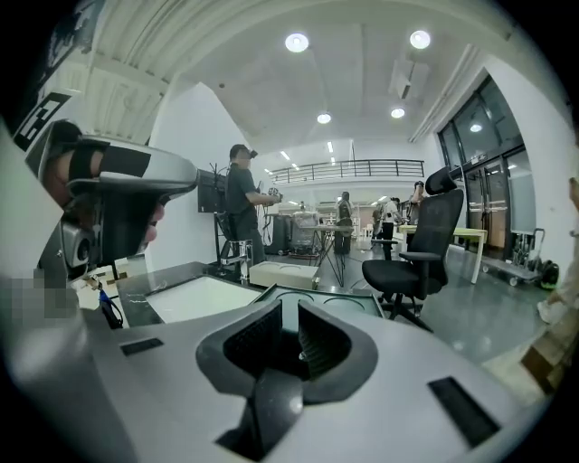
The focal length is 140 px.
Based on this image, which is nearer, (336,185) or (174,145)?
(174,145)

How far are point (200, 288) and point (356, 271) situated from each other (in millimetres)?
2102

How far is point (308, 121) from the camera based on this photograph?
14.885ft

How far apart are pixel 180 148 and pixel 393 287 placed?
280.1 cm

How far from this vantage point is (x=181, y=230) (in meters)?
1.689

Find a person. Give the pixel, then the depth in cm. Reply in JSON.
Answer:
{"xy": [242, 212], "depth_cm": 112.7}

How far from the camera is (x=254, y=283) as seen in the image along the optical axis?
19.54 inches

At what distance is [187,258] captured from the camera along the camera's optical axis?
180.1 cm

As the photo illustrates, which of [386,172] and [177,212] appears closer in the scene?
[177,212]

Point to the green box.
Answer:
(311, 299)

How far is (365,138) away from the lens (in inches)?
173.32

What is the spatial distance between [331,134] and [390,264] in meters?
5.950

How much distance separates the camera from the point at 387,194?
4433mm

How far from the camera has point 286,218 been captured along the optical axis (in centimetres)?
319.4

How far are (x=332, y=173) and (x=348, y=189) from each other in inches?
40.11

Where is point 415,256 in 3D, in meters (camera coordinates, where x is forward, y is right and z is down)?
(0.522, 0.612, 0.102)

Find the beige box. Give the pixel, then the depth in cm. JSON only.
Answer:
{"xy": [282, 275], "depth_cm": 46.1}

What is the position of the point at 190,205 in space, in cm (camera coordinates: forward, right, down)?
(177.2, -147.6, -44.2)

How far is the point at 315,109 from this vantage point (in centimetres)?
396.9

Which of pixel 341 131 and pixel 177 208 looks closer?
pixel 177 208
